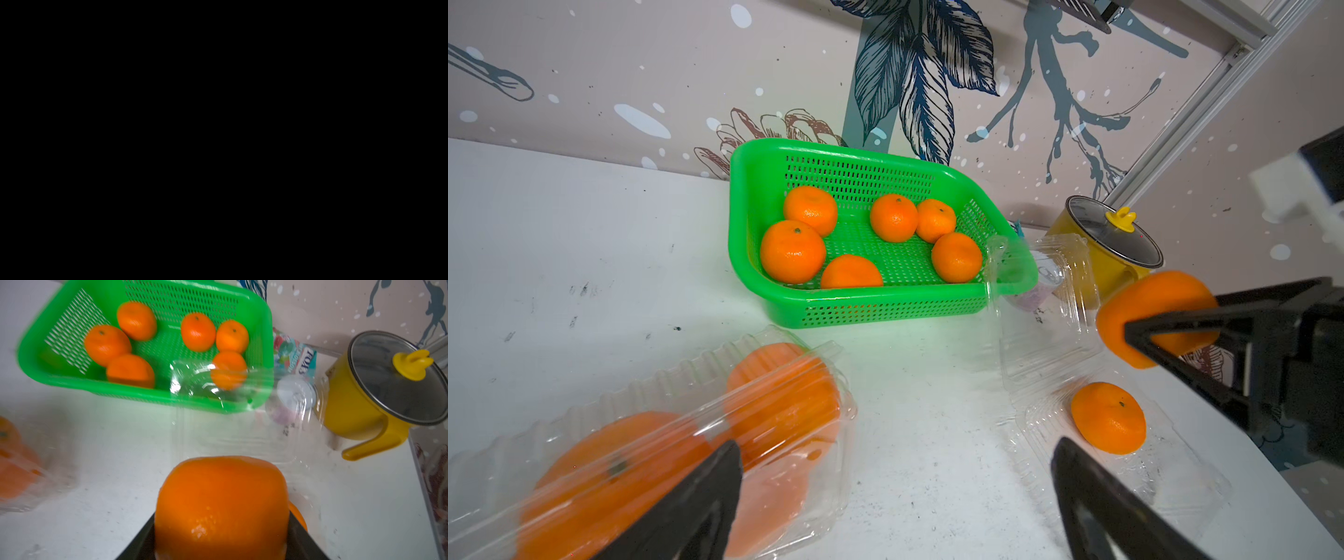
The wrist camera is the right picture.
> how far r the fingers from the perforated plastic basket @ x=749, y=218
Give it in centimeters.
29.4 cm
